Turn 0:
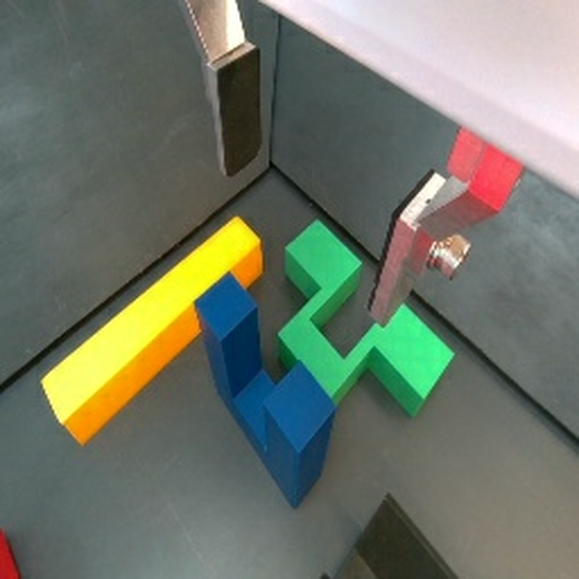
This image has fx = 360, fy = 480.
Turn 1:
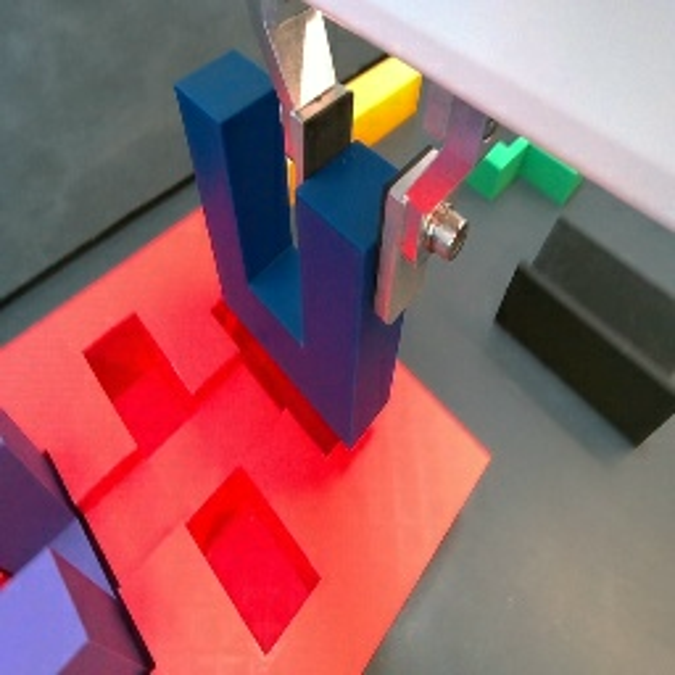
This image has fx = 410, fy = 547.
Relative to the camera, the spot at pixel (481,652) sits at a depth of 23 cm.
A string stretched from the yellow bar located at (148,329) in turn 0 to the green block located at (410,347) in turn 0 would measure 22 cm.
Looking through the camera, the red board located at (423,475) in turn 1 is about 22 cm away.
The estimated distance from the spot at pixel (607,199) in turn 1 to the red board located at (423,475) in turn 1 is 35 cm.
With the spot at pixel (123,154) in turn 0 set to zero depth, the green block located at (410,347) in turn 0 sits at -5 cm.
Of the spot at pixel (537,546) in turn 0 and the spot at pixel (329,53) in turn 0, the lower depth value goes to the spot at pixel (537,546) in turn 0.
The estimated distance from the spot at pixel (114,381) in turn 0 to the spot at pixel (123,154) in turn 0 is 17 cm.
